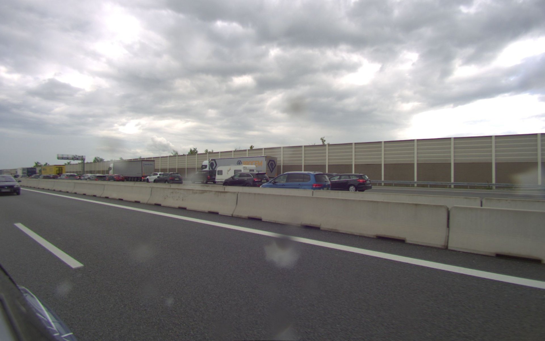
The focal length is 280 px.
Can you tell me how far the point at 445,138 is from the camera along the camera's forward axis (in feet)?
115

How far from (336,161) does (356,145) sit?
12.2 feet

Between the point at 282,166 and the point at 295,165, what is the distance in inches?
95.1

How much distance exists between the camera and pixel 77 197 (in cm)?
1837

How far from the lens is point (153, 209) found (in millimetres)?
11745

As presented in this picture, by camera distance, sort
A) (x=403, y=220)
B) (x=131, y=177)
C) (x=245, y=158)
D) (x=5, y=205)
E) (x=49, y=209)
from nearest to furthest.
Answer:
(x=403, y=220) < (x=49, y=209) < (x=5, y=205) < (x=245, y=158) < (x=131, y=177)

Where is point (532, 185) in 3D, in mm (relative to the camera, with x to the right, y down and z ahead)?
(27649, 1613, 29641)

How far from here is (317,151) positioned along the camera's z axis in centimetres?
4400

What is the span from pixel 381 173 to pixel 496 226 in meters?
35.8

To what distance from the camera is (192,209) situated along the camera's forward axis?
10.7 metres

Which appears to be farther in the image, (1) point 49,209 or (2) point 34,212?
(1) point 49,209

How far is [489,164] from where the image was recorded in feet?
107

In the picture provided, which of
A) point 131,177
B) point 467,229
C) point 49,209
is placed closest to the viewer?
point 467,229

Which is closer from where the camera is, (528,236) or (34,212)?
(528,236)

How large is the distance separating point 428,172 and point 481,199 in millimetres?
30541

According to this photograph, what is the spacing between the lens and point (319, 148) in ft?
144

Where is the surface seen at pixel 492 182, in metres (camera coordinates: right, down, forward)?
(25.69, 1.39, 32.44)

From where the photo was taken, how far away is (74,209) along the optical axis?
11.8m

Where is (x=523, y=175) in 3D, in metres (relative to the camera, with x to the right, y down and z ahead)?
(27.95, 0.64, 31.00)

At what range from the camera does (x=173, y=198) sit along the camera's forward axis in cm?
1192

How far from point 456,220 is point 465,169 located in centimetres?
3484

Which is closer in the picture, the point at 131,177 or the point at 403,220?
the point at 403,220

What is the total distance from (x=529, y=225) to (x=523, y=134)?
36.0 meters
